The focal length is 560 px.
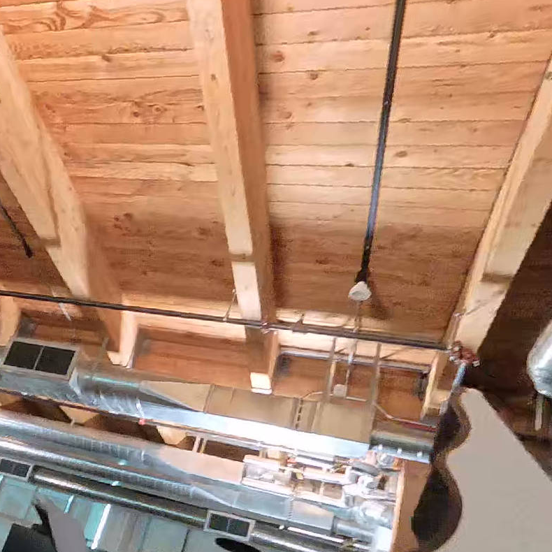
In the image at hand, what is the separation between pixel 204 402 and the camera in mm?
4111

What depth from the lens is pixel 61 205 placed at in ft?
11.689

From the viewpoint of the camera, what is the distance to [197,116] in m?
3.176

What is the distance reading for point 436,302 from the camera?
4011mm

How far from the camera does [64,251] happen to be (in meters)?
3.640
